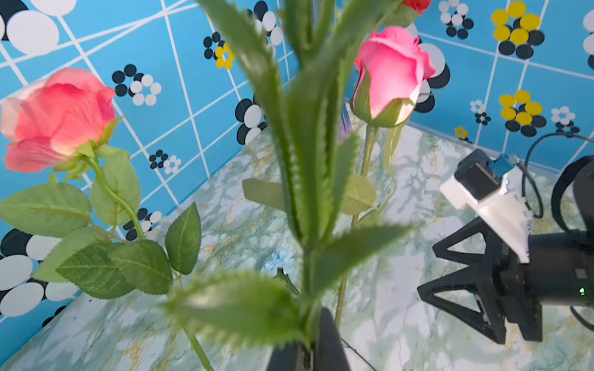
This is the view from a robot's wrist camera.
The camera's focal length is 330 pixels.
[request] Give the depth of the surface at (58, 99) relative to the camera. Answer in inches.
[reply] 8
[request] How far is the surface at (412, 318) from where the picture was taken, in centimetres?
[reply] 52
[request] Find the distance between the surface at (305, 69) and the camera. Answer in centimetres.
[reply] 7
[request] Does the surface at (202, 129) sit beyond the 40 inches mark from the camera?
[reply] No.
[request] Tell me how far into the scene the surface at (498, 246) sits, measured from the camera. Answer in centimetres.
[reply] 31
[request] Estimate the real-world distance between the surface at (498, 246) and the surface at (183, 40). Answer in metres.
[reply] 0.57
